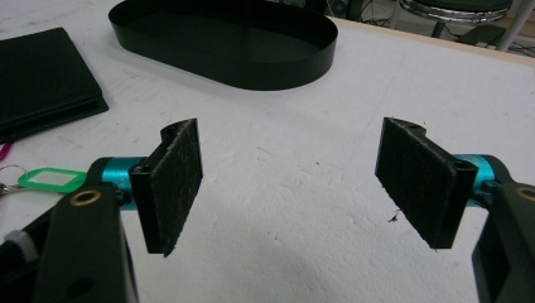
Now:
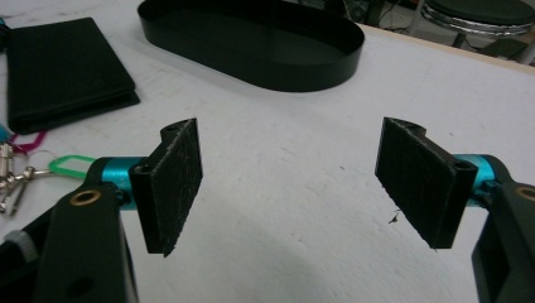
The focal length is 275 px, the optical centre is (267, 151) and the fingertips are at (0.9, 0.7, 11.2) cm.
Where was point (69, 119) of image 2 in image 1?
[34, 130]
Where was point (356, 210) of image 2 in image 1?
[331, 204]
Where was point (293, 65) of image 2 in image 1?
[266, 63]
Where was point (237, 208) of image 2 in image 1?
[213, 210]
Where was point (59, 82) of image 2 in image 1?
[26, 93]
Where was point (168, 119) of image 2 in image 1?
[143, 125]
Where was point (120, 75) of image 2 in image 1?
[87, 82]
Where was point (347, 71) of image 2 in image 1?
[323, 66]
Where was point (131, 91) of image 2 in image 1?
[99, 98]
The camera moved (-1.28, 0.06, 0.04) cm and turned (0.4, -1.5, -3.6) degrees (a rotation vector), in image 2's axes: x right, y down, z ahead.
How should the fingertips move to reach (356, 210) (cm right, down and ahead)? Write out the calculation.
Same point in image 1: (331, 204)
Lens distortion: small
Corrected for the turn = (331, 204) rotated by (-0.4, 1.5, 3.6) degrees = (335, 211)
Parallax in x = 335 − 356 = -21 px
Pixels from centre = 335 − 267 = 68 px
Depth = (focal length × move right − pixels from centre × move ahead) ÷ parallax = (275 × (-1.28) − 68 × 0.04) ÷ (-21) = (-352 − 2.72) ÷ (-21) = -354.72 ÷ (-21) = 16.9 cm
Right of the camera = (x − centre x) × depth ÷ focal length = (356 − 267) × 16.9 ÷ 275 = 5.5 cm
Down from the camera = (y − centre y) × depth ÷ focal length = (210 − 151) × 16.9 ÷ 275 = 3.6 cm
From the fingertips = (right, down, depth) − fingertips = (5.5, 3.6, 16.9) − (0.9, 0.7, 11.2) = (4.6, 2.9, 5.7) cm
Would closing now pinch that exact spot? no
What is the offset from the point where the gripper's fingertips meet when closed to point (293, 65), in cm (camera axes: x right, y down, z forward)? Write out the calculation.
Same point in image 1: (266, 63)
Lens distortion: small
Corrected for the turn = (266, 63) rotated by (-0.4, 1.5, 3.6) degrees = (279, 65)
Parallax in x = 279 − 293 = -14 px
Pixels from centre = 279 − 267 = 12 px
Depth = (focal length × move right − pixels from centre × move ahead) ÷ parallax = (275 × (-1.28) − 12 × 0.04) ÷ (-14) = (-352 − 0.48) ÷ (-14) = -352.48 ÷ (-14) = 25.2 cm
Right of the camera = (x − centre x) × depth ÷ focal length = (293 − 267) × 25.2 ÷ 275 = 2.4 cm
Down from the camera = (y − centre y) × depth ÷ focal length = (65 − 151) × 25.2 ÷ 275 = -7.9 cm
From the fingertips = (right, down, depth) − fingertips = (2.4, -7.9, 25.2) − (0.9, 0.7, 11.2) = (1.5, -8.6, 14.0) cm
Would closing now pinch that exact spot? no
